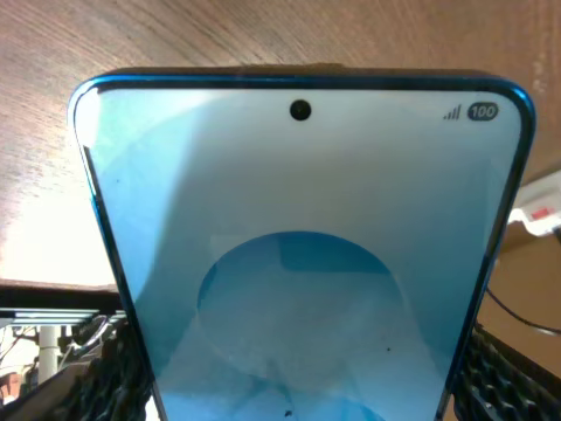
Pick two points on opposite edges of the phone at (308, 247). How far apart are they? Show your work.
Real size ≈ 7.3 cm
Edges: (106, 247), (498, 247)
Size in the image = 498 − 106 = 392 px
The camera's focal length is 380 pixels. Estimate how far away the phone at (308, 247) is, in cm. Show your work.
Depth = focal length × real size / size in the image = 380 × 7.3 / 392 = 7.1 cm
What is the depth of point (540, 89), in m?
0.293
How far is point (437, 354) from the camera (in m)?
0.084
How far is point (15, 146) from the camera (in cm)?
20.9
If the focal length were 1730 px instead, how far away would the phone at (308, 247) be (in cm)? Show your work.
Depth = focal length × real size / size in the image = 1730 × 7.3 / 392 = 32.2 cm
